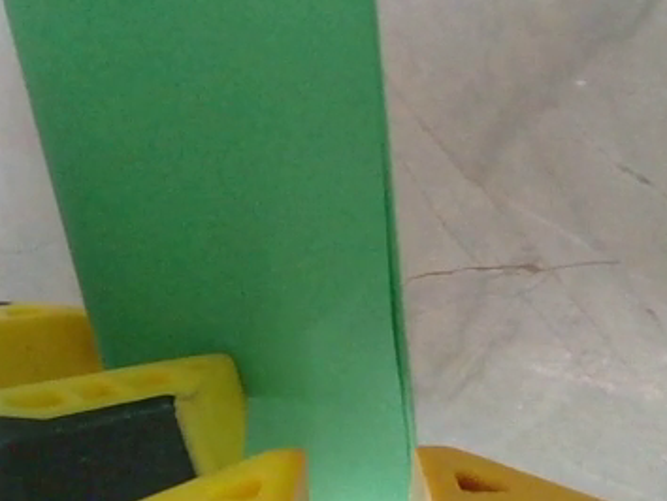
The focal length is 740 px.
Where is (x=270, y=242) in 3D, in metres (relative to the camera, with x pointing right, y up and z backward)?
(-0.013, 0.002, -0.154)

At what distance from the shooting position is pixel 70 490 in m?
0.14

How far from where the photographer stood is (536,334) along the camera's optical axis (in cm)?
12.2

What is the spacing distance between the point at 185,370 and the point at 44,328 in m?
0.07

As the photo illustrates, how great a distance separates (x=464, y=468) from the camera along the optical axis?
8.4cm

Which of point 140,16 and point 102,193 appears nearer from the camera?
point 140,16

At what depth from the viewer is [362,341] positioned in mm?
150

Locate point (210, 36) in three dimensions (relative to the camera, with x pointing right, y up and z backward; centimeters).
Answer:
(-2.4, 4.2, -14.3)

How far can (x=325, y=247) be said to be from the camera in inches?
5.78

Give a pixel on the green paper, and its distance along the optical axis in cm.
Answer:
[204, 78], 14.7 cm

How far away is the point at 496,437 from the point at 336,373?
0.04 meters

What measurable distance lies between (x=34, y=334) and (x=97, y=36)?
3.53 inches

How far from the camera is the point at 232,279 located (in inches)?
6.48

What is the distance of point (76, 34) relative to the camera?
16.2 centimetres

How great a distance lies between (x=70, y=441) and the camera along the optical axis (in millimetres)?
134

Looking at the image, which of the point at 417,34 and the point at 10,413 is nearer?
the point at 417,34

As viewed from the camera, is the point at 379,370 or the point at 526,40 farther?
the point at 379,370
